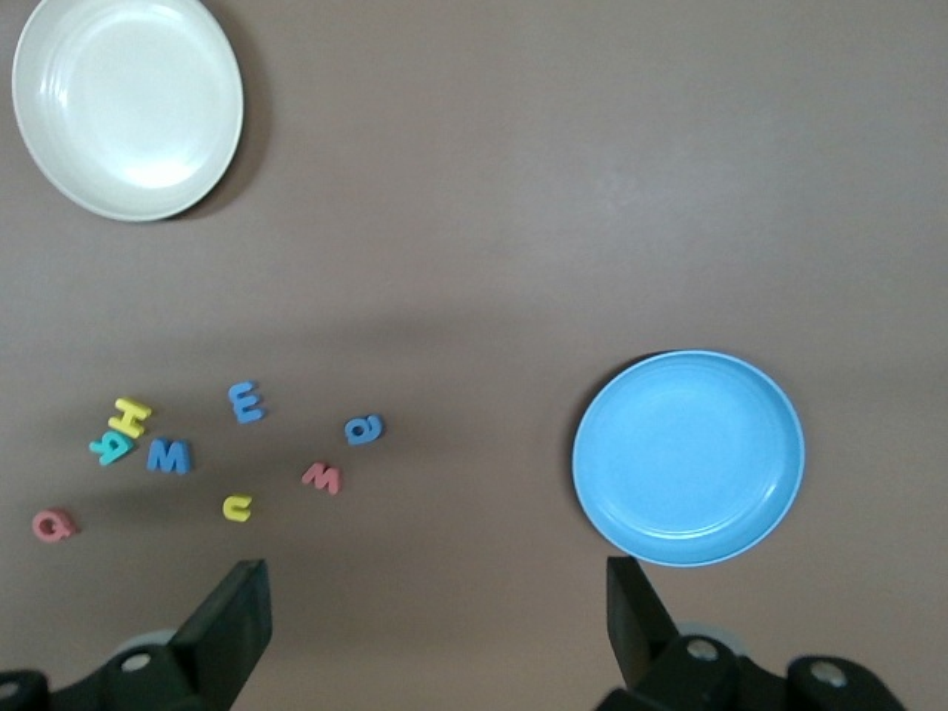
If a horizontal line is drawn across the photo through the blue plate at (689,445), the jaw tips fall below it.
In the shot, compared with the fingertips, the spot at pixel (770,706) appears lower.
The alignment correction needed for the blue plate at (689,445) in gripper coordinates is 20.5 cm right and 5.9 cm down.
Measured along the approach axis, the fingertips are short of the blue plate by 34.4 cm.
